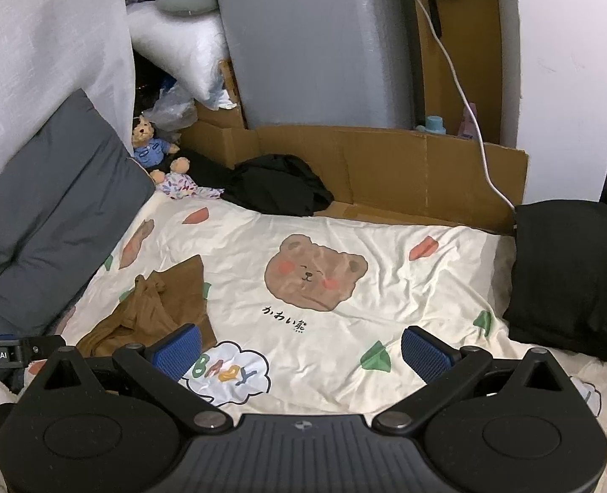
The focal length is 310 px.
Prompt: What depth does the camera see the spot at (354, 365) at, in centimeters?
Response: 47.5cm.

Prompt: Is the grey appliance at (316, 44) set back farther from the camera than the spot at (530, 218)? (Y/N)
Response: Y.

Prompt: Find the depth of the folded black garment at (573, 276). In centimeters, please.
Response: 37.3cm.

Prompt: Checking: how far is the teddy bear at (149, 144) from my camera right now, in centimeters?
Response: 95.2cm.

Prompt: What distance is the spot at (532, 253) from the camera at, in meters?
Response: 0.439m.

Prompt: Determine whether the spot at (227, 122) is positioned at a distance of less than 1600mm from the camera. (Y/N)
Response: Y.

